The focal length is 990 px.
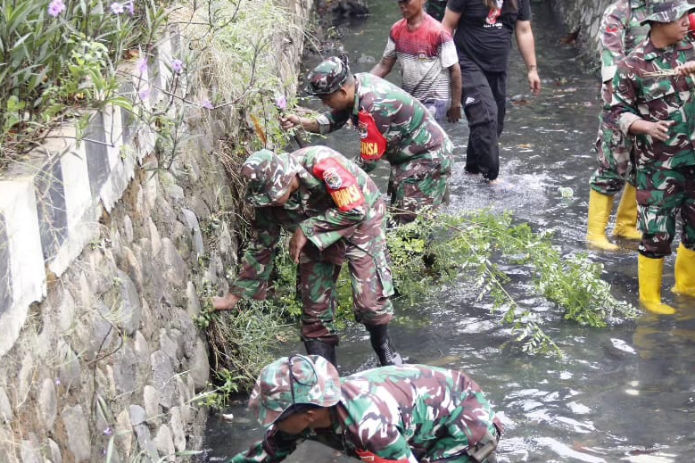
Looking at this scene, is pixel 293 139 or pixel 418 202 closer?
pixel 418 202

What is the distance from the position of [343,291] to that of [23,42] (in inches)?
124

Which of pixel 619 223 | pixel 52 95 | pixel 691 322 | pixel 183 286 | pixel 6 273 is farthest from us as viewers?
pixel 619 223

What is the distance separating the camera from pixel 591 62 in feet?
38.6

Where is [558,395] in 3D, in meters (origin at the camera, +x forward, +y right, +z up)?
(5.50, 1.18, -0.92)

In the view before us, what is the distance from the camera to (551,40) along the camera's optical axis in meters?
13.2

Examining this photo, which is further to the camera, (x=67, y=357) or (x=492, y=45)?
(x=492, y=45)

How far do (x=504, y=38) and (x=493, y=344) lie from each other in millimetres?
3109

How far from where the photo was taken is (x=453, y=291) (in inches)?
268

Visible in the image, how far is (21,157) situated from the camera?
348 centimetres

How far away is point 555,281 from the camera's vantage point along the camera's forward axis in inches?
246

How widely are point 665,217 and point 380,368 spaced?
10.0 feet

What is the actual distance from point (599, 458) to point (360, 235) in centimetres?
168

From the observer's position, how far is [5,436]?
9.95 ft

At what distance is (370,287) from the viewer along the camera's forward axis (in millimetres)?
5418

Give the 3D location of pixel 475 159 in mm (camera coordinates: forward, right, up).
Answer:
(8550, 1116, 628)

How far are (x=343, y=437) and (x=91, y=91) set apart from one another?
1673 millimetres

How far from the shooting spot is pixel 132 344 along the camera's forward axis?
14.1 feet

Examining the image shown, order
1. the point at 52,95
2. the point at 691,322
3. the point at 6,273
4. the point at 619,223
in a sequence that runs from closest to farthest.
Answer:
the point at 6,273 < the point at 52,95 < the point at 691,322 < the point at 619,223

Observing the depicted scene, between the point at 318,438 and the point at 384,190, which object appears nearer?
the point at 318,438

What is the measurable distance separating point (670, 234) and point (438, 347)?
1.69 m

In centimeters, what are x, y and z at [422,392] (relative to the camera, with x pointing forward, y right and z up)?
(388, 30, -64)

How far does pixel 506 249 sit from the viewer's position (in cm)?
653
